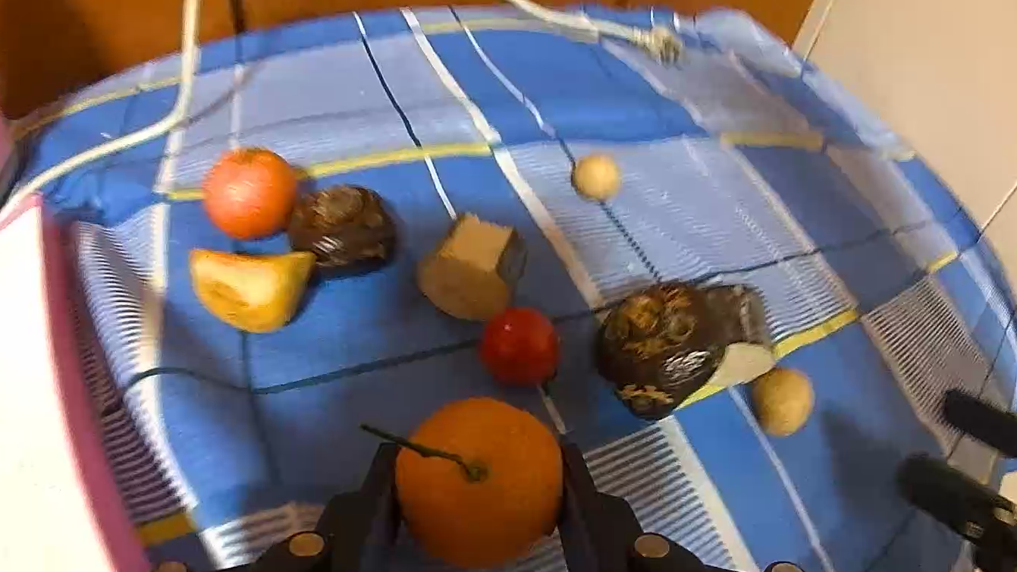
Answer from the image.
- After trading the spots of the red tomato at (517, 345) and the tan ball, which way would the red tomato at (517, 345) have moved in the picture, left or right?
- Right
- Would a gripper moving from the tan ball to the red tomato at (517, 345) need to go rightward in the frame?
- No
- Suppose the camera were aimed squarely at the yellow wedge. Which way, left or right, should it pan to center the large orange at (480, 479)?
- Right
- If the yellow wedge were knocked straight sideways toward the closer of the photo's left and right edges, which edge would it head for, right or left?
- Left
